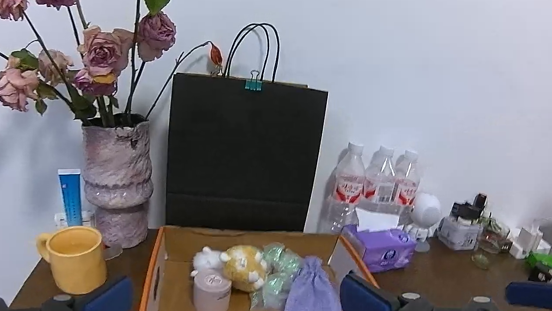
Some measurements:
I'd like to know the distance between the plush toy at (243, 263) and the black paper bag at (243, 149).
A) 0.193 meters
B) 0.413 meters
A
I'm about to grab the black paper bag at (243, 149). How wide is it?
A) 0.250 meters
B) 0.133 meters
A
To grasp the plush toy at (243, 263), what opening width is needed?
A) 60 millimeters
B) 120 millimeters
A
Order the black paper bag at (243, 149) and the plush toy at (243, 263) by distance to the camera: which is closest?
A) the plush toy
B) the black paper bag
A
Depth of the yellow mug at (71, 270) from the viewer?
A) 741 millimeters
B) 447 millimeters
B
